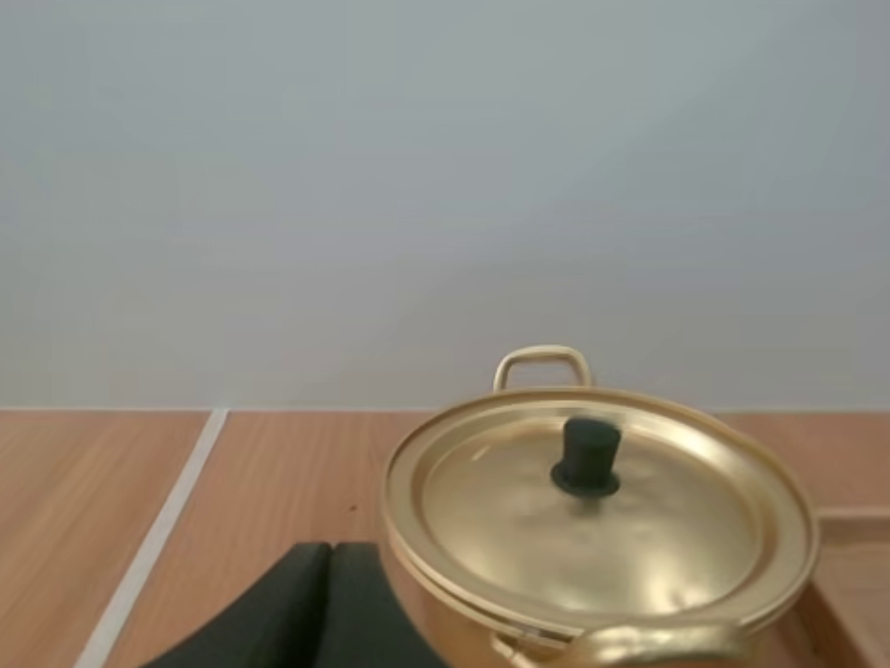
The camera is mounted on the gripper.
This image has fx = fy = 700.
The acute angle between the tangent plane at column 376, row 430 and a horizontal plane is 0 degrees.
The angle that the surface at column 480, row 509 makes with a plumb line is 79 degrees.
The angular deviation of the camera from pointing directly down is 68 degrees.
